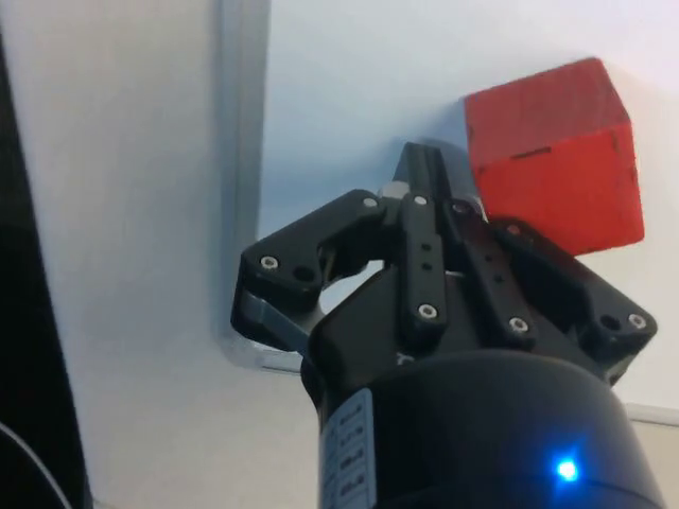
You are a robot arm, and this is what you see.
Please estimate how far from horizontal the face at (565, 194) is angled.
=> 11°
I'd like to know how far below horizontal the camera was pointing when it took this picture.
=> 49°
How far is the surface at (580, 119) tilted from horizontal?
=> 85°
